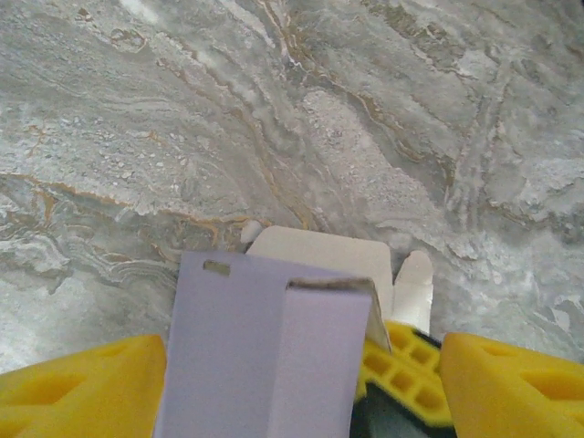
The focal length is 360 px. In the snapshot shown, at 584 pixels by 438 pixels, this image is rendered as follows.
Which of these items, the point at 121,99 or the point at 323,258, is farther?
the point at 323,258

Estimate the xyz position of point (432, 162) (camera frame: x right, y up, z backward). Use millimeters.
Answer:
(129, 53, -337)

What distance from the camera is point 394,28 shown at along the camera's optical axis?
329 millimetres

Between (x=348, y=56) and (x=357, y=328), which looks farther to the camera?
(x=348, y=56)

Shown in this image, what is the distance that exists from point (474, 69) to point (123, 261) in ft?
1.215

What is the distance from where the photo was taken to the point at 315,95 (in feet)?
0.968

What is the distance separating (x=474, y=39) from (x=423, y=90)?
0.095 m

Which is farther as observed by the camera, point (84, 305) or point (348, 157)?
point (348, 157)

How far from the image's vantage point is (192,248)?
0.253 meters

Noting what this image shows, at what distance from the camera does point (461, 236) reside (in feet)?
1.133

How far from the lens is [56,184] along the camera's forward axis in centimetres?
22.4

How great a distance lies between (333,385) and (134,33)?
0.255 meters

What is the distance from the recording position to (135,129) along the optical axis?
9.57 inches

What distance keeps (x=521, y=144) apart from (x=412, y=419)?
0.360 metres

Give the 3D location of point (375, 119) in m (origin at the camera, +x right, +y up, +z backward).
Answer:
(0.070, 0.088, -0.316)

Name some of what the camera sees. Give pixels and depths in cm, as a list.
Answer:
- marble table [138, 119]: 24.4 cm

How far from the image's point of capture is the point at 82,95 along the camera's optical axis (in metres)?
0.232

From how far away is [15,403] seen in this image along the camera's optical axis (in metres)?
0.063
